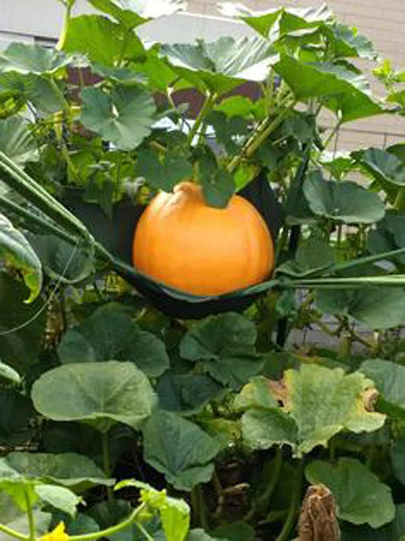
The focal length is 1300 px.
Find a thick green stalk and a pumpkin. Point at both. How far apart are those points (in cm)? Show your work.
Thick green stalk: at (106, 461), depth ≈ 264.9 cm
Pumpkin: at (201, 243), depth ≈ 286.9 cm
Offset across the image ≈ 48.8 cm
Depth offset = 286.9 - 264.9 = 22.0 cm
Straight-line distance = sqrt(offset across the image^2 + depth offset^2) = sqrt(48.8^2 + 22.0^2) = 53.5 cm
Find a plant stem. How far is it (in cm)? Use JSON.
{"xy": [263, 132], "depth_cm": 297.6}
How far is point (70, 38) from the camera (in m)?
2.92
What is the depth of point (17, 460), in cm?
245.1
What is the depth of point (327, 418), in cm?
260.8
